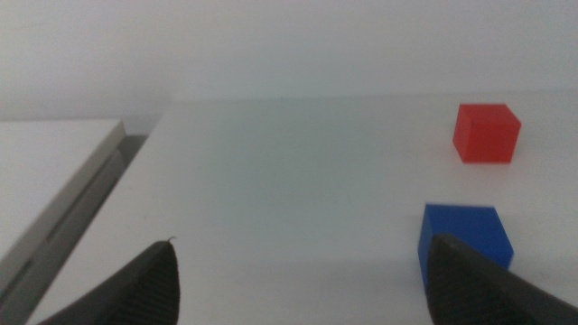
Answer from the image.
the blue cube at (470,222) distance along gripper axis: 16.7cm.
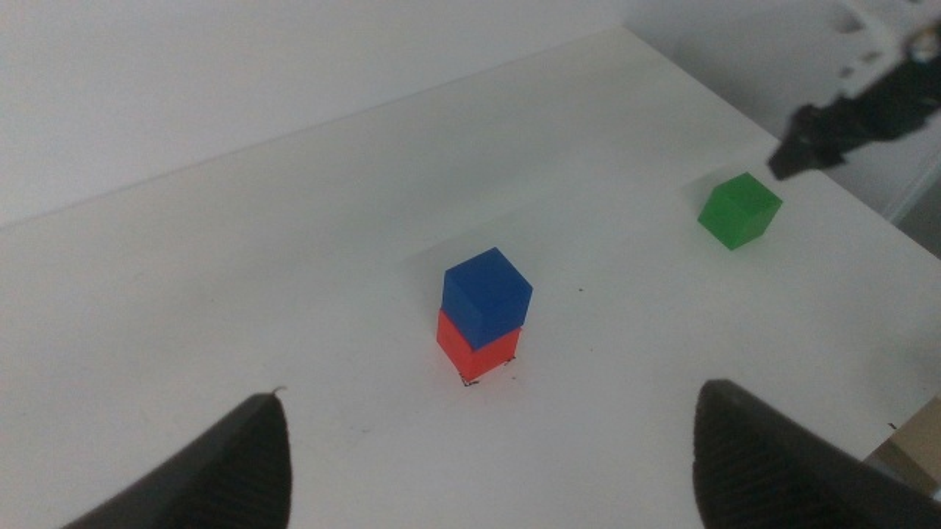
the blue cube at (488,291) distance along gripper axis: 36.1cm.
